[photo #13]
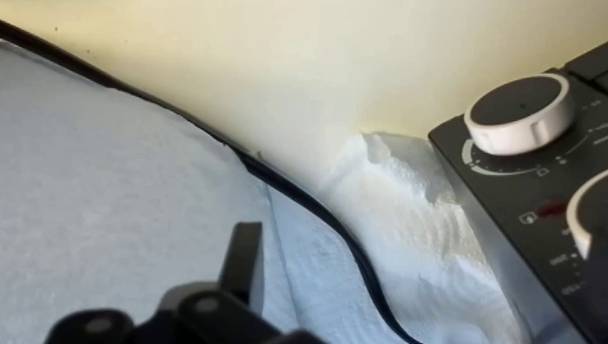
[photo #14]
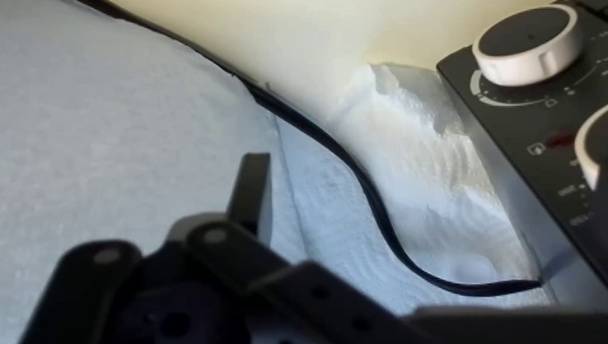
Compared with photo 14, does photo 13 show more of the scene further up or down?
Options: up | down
up
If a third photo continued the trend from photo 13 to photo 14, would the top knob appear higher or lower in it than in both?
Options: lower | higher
higher
